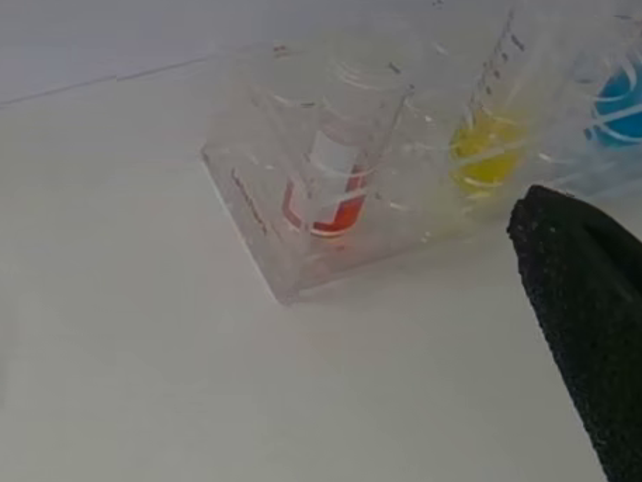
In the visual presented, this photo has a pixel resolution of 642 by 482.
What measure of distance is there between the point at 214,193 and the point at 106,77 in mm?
86

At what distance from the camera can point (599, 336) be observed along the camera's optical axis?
0.112m

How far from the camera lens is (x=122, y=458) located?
339 millimetres

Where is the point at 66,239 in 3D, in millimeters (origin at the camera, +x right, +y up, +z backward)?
(-112, 1, -387)

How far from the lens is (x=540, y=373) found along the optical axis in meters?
0.397

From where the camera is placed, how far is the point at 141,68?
1.471ft

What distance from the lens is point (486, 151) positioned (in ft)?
1.278

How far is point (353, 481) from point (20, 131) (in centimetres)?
21.9

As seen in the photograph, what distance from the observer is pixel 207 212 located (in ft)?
1.346

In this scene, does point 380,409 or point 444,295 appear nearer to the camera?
point 380,409

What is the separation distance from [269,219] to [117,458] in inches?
4.65

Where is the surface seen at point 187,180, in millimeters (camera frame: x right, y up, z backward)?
(-62, 28, -418)

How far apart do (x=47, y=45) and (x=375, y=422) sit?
24.3cm

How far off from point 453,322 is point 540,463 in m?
0.065

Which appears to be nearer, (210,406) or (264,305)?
(210,406)

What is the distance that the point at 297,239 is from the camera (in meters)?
0.376

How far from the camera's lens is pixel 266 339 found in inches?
14.97

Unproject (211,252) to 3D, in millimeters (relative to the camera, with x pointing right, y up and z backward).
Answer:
(-49, -5, -399)

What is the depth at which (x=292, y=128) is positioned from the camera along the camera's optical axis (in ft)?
1.178

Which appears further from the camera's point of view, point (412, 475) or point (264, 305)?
point (264, 305)

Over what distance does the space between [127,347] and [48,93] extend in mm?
144
